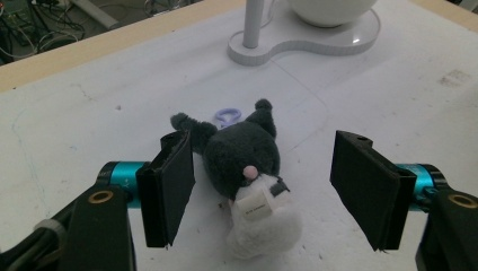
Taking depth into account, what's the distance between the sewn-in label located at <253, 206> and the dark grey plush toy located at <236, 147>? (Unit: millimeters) 48 mm
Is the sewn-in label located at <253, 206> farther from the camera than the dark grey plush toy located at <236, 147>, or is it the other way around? the dark grey plush toy
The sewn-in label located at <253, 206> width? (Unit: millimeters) 16 mm
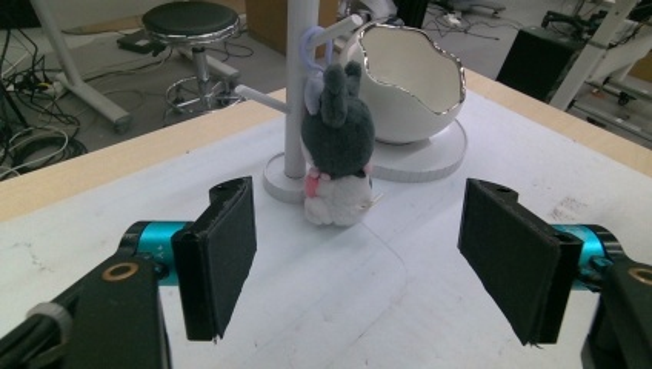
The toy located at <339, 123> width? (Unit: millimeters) 51 mm
